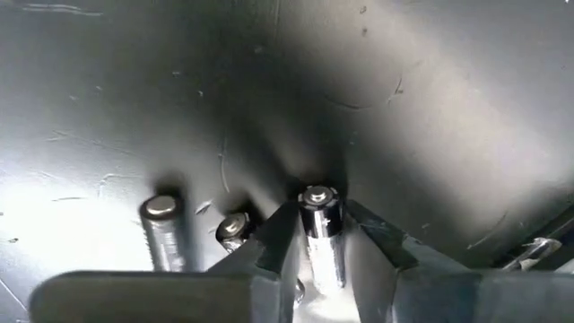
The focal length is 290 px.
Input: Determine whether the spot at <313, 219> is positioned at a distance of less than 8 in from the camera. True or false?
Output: True.
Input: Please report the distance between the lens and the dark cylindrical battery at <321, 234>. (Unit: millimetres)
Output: About 102 mm.
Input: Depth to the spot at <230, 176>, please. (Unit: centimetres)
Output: About 9.9 cm.
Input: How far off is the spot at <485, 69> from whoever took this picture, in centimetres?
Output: About 9.2 cm.
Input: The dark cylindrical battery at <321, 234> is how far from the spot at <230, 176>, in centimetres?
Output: About 3.7 cm.
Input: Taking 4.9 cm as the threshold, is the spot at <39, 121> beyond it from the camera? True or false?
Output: True.
